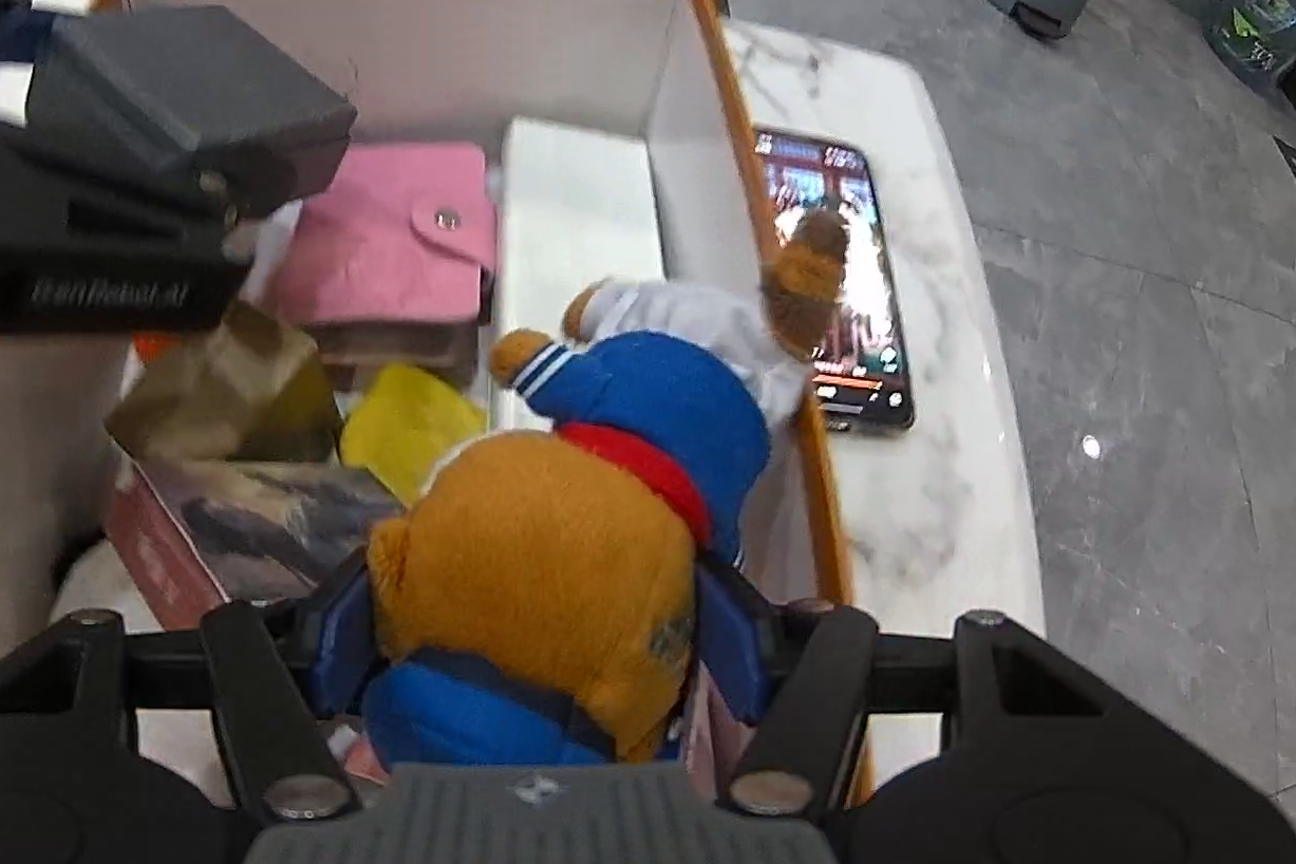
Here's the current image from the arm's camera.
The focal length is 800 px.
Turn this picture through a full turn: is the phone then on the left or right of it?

right

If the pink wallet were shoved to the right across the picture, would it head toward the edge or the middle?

the middle

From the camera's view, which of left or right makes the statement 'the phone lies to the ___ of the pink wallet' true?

right

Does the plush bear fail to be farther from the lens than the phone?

yes

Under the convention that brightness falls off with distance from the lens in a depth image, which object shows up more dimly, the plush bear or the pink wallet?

the pink wallet

